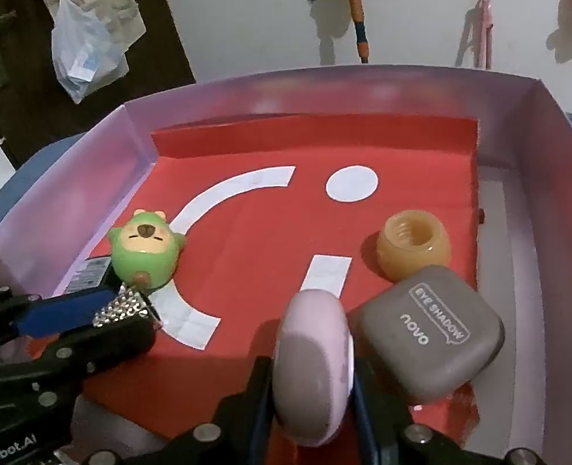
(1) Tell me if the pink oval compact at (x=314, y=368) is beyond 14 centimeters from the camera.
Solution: Nope
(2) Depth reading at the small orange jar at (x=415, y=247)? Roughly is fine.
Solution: It's roughly 15 centimeters from the lens.
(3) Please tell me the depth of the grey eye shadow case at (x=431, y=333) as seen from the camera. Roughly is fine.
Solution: Depth: 11 centimeters.
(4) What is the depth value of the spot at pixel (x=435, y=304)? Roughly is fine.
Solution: 12 centimeters or so.
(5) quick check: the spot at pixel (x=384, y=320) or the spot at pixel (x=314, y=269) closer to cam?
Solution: The spot at pixel (x=384, y=320) sits closer.
